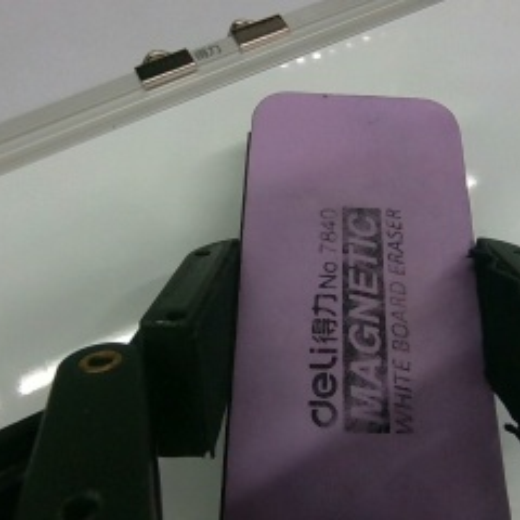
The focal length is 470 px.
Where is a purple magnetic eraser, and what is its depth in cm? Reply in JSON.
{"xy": [365, 440], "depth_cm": 7.5}
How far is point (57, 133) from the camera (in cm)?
14.1
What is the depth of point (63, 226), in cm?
13.0
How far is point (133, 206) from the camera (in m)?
0.133
